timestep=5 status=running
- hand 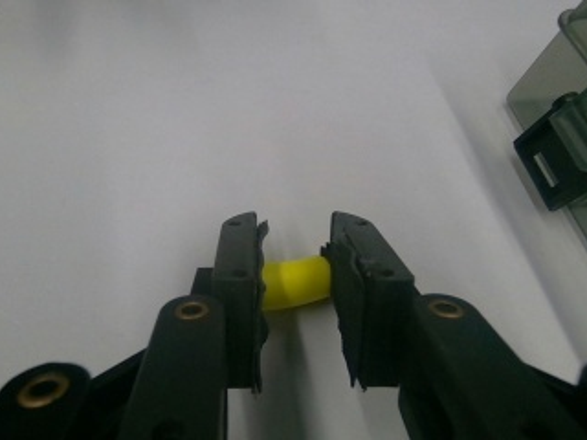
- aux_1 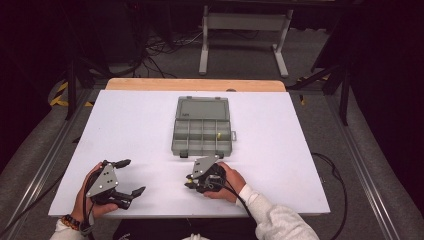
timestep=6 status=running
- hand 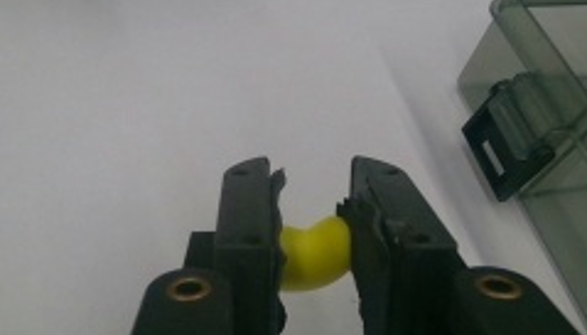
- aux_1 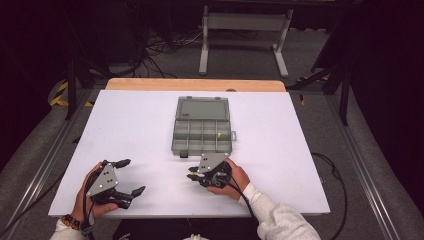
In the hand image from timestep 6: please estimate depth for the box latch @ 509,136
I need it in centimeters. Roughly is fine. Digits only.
15
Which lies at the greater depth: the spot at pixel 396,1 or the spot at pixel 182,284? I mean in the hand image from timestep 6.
spot at pixel 396,1
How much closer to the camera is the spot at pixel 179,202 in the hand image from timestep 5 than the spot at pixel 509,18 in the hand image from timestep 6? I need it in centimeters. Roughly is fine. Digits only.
4
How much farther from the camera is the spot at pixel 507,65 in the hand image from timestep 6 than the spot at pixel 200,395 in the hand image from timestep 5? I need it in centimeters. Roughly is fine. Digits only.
11
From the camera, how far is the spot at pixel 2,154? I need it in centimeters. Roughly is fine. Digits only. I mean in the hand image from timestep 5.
12
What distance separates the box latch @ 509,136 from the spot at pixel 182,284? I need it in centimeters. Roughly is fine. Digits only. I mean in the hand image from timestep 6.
12
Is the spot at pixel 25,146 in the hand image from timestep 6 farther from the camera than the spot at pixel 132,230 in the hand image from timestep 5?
yes
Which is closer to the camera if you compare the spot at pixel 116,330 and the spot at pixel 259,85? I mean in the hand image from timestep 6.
spot at pixel 116,330
